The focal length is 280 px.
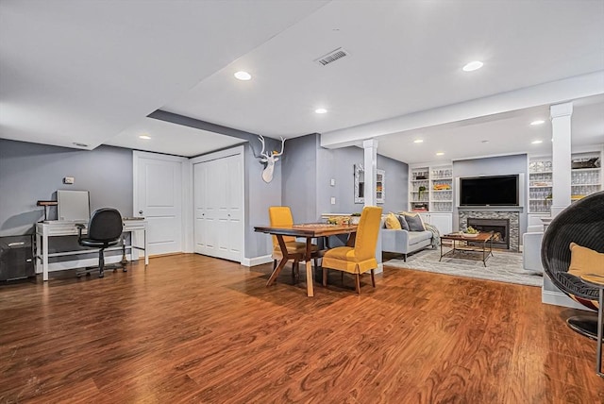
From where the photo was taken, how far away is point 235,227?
205 inches

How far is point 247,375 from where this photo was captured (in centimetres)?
174

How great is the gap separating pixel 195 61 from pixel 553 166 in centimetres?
363

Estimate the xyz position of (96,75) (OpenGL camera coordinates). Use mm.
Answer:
(-1556, 962, -2137)

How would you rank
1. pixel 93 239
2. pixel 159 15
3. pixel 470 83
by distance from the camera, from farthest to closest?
pixel 93 239
pixel 470 83
pixel 159 15

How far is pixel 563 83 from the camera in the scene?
9.48 ft

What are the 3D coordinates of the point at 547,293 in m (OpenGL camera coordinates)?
(2.56, -0.95, -2.93)

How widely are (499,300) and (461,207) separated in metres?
5.19

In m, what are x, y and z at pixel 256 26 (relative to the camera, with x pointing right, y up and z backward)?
(-0.25, 0.96, -1.55)

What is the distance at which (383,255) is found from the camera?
579 cm

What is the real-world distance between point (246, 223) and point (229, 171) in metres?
1.13

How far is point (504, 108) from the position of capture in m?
3.21

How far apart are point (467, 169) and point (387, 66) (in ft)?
20.9

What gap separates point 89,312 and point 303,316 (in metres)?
2.11

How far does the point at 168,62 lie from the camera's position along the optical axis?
196 cm

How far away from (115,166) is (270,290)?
3910 mm

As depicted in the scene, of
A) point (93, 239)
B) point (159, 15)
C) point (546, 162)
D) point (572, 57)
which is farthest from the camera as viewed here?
point (546, 162)

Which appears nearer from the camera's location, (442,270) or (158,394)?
(158,394)

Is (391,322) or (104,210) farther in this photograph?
(104,210)

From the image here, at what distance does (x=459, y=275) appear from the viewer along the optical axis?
13.6 ft

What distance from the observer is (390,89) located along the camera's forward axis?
10.2 ft

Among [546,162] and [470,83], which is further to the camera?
[546,162]

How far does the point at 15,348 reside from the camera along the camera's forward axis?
2072mm
